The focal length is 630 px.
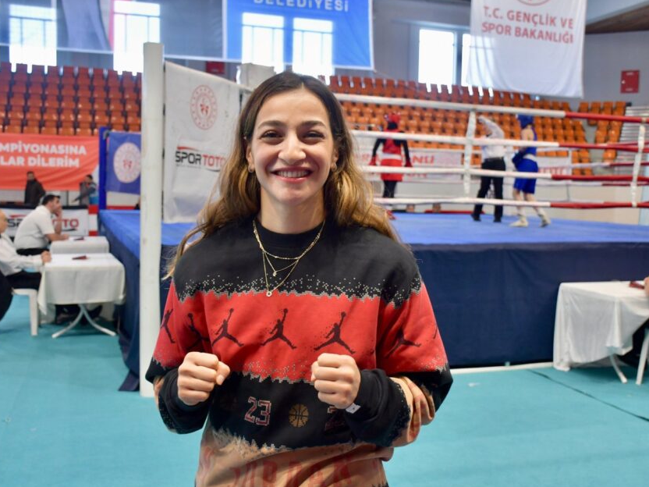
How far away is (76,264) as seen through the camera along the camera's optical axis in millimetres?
4847

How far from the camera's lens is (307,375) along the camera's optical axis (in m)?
0.97

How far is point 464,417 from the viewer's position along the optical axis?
3.36 metres

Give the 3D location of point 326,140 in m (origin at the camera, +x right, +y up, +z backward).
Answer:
(0.00, 0.17, -1.05)

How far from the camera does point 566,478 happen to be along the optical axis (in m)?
2.66

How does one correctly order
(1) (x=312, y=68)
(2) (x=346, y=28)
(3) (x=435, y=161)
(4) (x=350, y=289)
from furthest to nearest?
(1) (x=312, y=68) → (3) (x=435, y=161) → (2) (x=346, y=28) → (4) (x=350, y=289)

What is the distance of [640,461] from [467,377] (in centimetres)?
135

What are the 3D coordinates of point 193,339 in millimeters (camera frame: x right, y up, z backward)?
(-217, -159, -1055)

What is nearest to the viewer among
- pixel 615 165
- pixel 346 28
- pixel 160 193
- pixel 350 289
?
pixel 350 289

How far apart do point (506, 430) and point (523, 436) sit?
0.33ft

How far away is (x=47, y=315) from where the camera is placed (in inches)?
219

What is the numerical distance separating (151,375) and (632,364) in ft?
14.2

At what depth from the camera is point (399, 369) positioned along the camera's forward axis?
100 cm

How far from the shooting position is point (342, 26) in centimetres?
912

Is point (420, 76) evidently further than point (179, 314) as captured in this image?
Yes

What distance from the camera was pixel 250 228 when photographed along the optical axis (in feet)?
3.63

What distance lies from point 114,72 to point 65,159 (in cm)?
375

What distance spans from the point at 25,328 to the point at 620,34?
50.2ft

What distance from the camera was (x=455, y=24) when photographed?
616 inches

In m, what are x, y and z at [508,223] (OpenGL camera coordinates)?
(1.81, 0.20, -6.20)

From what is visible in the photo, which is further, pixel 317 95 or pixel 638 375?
pixel 638 375

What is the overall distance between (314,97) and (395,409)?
51 cm

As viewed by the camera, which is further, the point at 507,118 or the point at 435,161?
the point at 507,118
